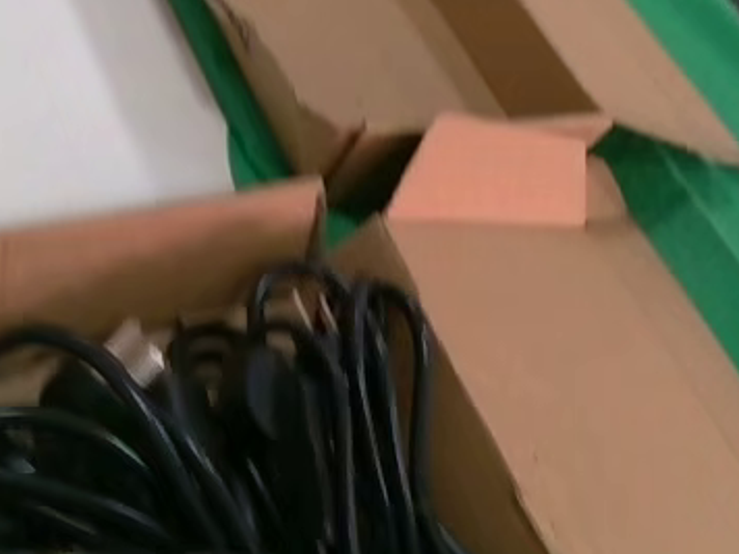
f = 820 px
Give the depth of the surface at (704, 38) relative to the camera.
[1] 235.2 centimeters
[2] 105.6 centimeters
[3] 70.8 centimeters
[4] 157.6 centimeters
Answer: [3]
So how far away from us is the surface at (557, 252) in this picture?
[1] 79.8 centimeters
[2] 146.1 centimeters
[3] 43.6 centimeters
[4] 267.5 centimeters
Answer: [3]
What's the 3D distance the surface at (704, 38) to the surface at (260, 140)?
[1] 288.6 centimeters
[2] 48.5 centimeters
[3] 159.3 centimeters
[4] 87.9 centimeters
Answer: [2]
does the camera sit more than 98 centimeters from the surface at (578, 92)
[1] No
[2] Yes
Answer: [1]
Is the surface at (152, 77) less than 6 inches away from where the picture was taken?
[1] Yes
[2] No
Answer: [2]
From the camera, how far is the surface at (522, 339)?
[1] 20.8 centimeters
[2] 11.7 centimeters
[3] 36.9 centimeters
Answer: [3]
